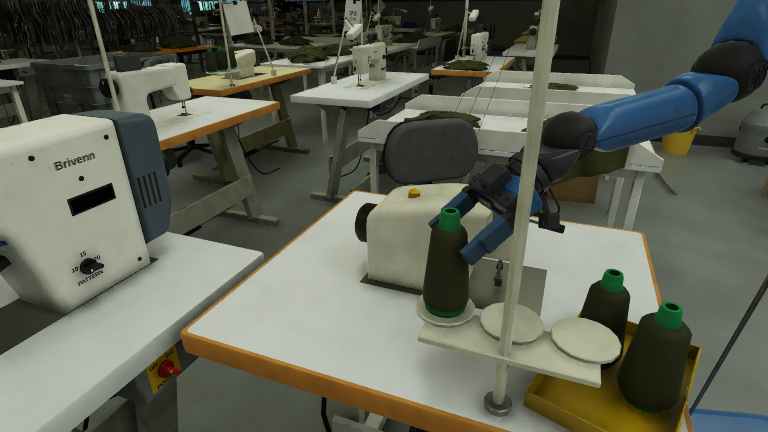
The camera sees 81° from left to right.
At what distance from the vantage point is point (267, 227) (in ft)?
9.479

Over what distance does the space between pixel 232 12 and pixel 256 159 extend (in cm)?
134.9

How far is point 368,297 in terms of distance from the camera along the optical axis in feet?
2.952

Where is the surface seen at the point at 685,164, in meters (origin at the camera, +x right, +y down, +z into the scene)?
(2.602, -0.445, 3.918)

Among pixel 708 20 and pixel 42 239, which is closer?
pixel 42 239

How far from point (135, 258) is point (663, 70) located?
4.840 metres

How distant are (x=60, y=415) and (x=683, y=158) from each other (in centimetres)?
471.2

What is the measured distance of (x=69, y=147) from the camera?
2.657ft

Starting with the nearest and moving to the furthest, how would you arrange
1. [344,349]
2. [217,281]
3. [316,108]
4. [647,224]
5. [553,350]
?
[553,350] → [344,349] → [217,281] → [647,224] → [316,108]

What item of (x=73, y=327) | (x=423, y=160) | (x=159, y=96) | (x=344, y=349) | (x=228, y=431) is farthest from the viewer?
(x=159, y=96)

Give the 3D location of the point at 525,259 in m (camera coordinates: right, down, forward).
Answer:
(0.320, 0.098, 1.026)

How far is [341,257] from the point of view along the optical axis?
1042 millimetres

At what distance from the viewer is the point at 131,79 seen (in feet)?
6.655

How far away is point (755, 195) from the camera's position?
3286mm

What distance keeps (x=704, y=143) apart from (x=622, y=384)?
187.63 inches

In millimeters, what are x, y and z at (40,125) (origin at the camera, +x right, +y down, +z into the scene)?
(-636, -167, 840)

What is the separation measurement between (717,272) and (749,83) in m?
2.102

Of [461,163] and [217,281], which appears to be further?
[461,163]

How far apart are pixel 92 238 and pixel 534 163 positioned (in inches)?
32.62

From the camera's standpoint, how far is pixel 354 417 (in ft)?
3.921

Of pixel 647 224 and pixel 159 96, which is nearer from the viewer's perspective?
pixel 647 224

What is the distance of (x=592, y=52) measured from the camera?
9232 mm

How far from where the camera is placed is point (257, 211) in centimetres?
293.6
